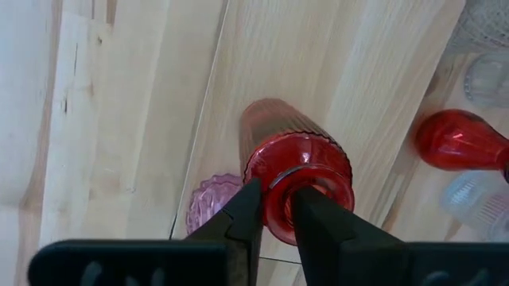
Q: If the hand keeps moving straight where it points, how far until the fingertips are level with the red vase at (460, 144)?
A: 0.143 m.
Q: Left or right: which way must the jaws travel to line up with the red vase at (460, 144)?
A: Right.
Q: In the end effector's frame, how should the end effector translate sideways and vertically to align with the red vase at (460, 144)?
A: 0.192 m right, then 0.031 m down.
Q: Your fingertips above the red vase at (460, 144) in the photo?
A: No.
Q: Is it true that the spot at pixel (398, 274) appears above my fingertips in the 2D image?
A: No.
